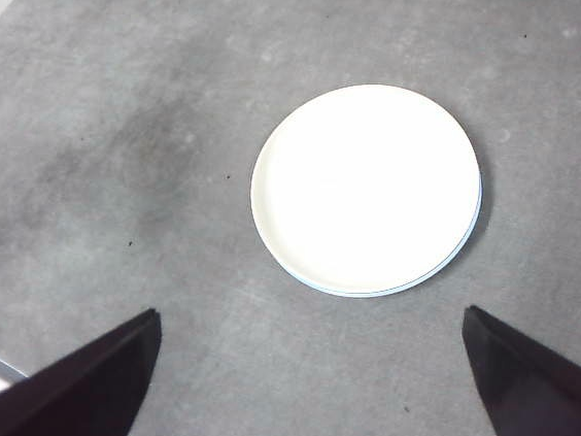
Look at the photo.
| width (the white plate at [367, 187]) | 0.21 m |
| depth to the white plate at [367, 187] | 0.44 m |
